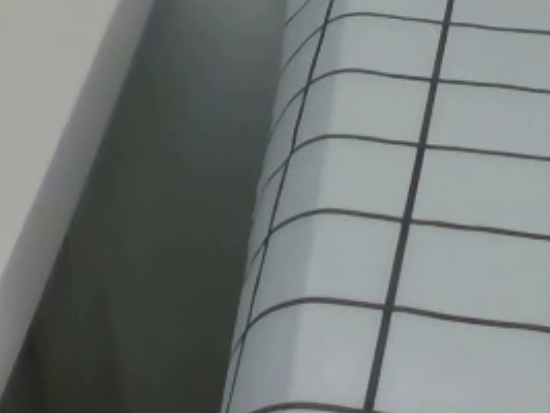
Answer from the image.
Can you estimate how far pixel (416, 160) is from pixel (422, 79)?
[1] 38.5 cm
[2] 19.5 cm
[3] 5.0 cm
[4] 9.9 cm
[3]
Relative to pixel (17, 126), how far back does pixel (92, 385) sit?
[1] 29.6 cm
[2] 14.9 cm
[1]
please estimate depth for pixel (335, 286)
[1] 254.6 cm
[2] 134.6 cm
[3] 71.2 cm
[4] 37.6 cm
[4]
Depth estimate for pixel (13, 354), please.
[1] 39.6 cm
[2] 19.1 cm
[1]
What is the direct line distance between pixel (13, 354) and pixel (17, 126)?
[1] 9.2 cm
[2] 5.0 cm
[1]
Determine the distance from pixel (335, 286) to pixel (302, 203).
[1] 4.2 cm
[2] 12.3 cm
[3] 7.2 cm
[1]
